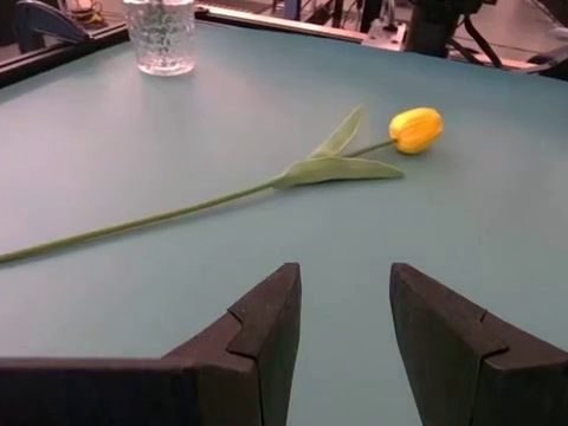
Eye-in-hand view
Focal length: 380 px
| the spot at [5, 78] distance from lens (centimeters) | 36.9 |
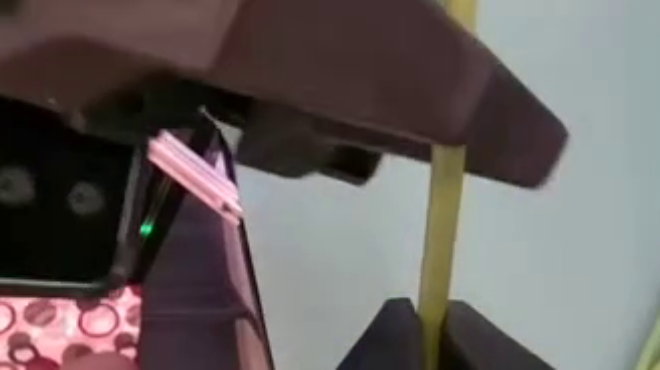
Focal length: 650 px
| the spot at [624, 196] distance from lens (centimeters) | 22.7 |
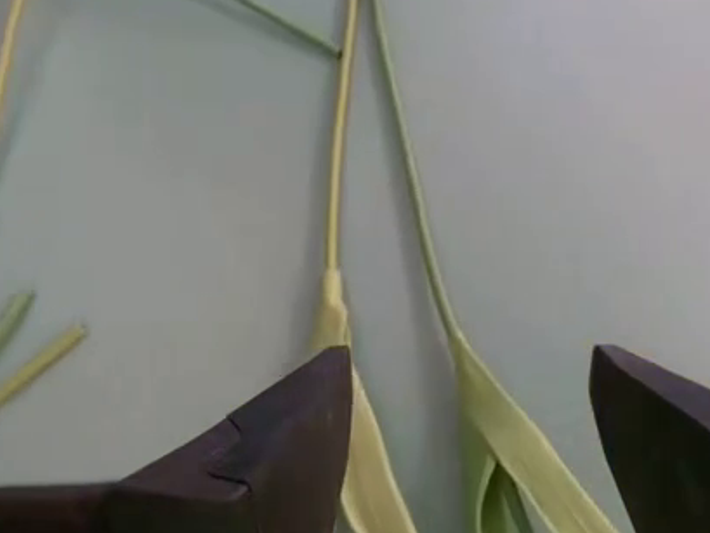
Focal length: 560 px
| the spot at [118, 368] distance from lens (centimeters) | 20.9 |
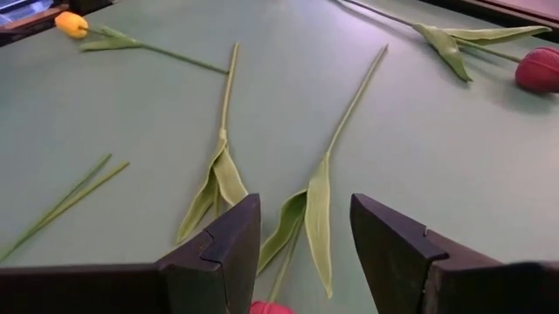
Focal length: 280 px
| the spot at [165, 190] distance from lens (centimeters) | 23.5 |
